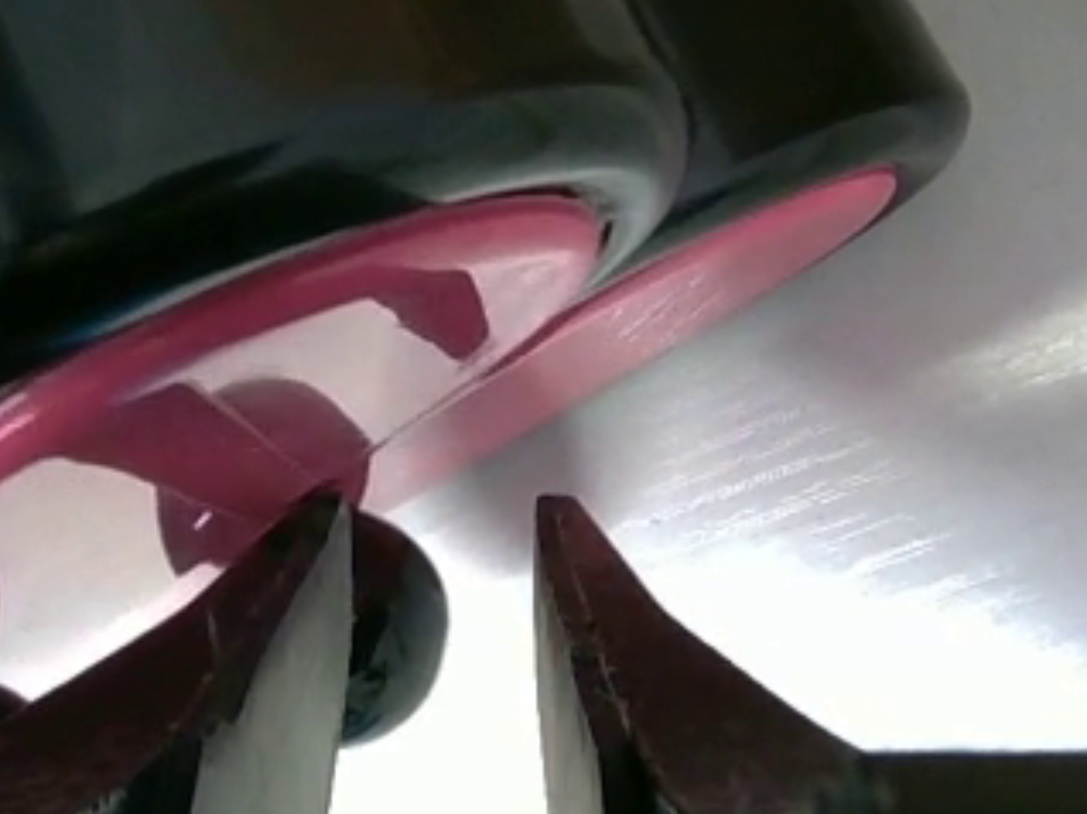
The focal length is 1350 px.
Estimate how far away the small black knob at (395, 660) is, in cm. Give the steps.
True span ~ 2.6 cm
Edge pixels: (391, 729), (403, 535)
Span in the image = sqrt((403 - 391)**2 + (729 - 535)**2) = 194 px
Distance from the camera = focal length * true span / span in the image = 1350 * 2.6 / 194 = 18.1 cm
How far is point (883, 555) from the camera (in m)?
0.163
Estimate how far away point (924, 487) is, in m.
0.159
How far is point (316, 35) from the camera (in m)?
0.079
